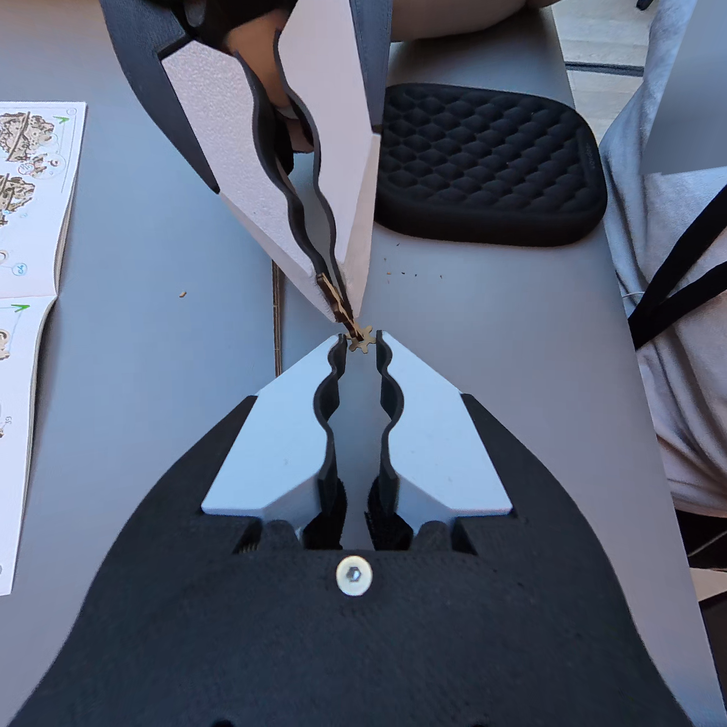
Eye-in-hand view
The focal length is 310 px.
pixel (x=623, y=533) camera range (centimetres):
17.1
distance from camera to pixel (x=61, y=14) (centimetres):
24.1
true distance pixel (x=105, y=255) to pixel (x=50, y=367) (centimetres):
7.4
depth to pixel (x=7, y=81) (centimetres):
21.9
